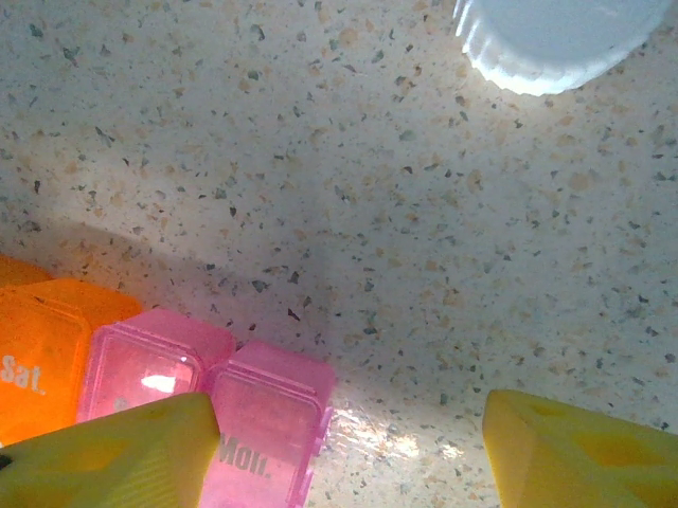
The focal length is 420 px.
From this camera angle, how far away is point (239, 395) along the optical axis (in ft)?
0.31

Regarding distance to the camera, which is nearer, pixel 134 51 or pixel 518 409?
pixel 518 409

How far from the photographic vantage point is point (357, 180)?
105mm

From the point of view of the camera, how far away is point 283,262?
0.363ft

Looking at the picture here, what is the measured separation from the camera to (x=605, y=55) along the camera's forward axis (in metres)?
0.08

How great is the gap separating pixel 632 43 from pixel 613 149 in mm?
24

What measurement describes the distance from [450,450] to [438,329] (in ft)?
0.11

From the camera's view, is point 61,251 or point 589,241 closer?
point 589,241

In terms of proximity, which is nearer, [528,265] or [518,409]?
[518,409]

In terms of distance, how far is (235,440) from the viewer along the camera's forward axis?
9.6 cm

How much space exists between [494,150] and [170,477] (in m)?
0.10

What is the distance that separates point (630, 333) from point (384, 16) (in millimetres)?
98

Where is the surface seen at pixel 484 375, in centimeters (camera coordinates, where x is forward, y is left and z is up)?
(10.6, -3.7, -3.0)

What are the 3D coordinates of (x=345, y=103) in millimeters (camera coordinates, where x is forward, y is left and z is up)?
(104, -1, 39)

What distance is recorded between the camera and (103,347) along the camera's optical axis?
3.79 inches

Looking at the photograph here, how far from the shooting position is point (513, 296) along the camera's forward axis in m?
0.10

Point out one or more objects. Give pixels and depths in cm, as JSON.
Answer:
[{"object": "white cap", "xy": [551, 36], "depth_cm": 8.3}, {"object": "pink cells", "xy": [159, 364], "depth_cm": 9.5}]

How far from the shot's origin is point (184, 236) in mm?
114
